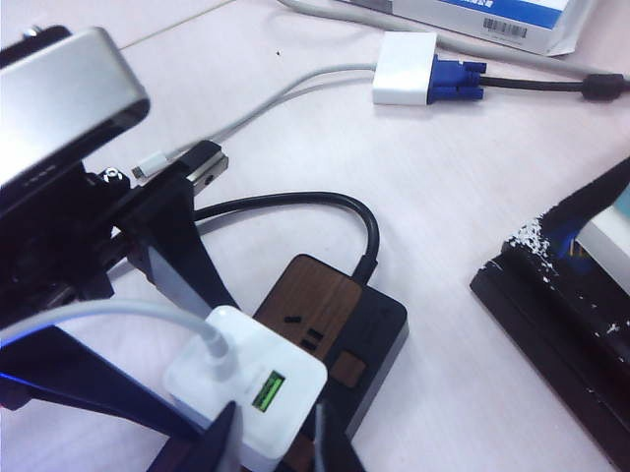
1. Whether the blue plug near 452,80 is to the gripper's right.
Yes.
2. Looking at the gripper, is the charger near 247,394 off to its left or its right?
left
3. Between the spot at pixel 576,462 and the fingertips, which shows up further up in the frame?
The fingertips.
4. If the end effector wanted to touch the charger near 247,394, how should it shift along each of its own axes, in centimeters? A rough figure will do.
left by 2; down by 5; forward by 4
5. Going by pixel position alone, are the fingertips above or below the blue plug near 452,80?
Below.
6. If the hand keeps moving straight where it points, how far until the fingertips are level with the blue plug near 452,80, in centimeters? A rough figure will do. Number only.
26
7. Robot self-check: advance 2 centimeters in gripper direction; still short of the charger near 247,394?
Yes.
